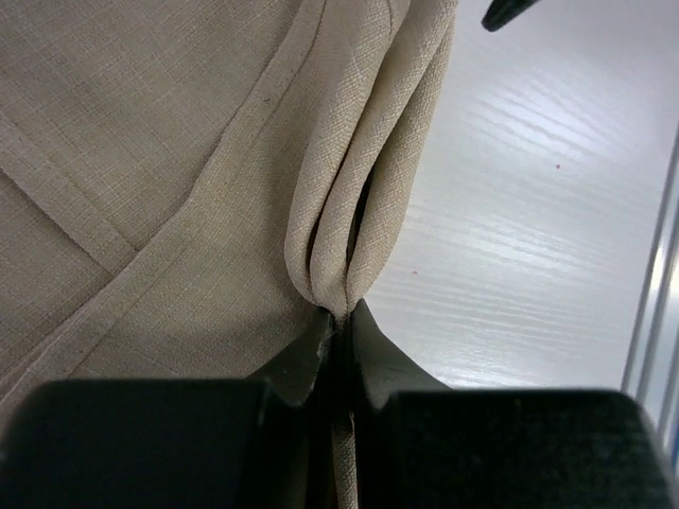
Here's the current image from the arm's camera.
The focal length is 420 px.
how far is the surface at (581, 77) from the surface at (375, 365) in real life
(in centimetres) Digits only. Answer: 19.9
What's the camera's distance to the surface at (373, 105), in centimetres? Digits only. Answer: 12.6
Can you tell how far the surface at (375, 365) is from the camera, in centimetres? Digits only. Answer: 8.9
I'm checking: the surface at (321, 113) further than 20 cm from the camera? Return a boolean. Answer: false
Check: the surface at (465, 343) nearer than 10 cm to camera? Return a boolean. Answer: false
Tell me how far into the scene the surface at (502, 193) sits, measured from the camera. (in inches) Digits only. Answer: 7.5
